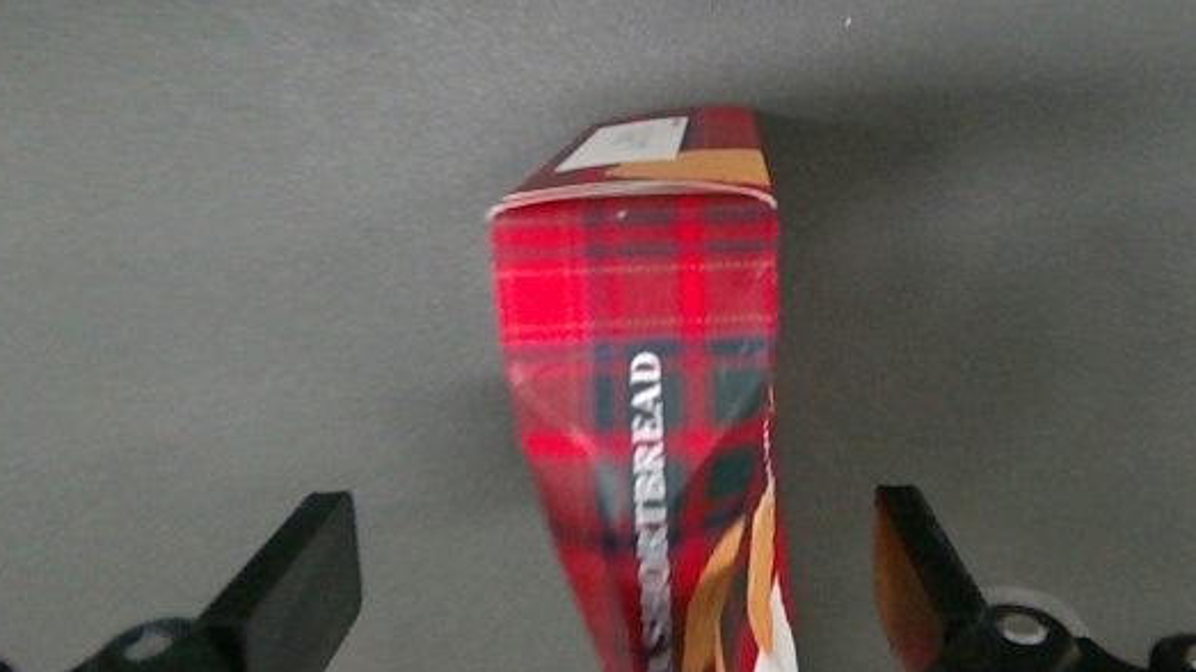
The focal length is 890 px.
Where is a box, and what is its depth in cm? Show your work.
Position in the image: (643, 316)
Edges: (519, 439), (774, 426)
Size in pixels = sqrt((774 - 519)^2 + (439 - 426)^2) = 255 px
Actual size: about 3.9 cm
Depth = focal length * actual size / size in pixels = 890 * 3.9 / 255 = 13.6 cm
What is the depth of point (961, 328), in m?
0.23
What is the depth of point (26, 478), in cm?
24.5
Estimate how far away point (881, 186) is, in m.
0.23
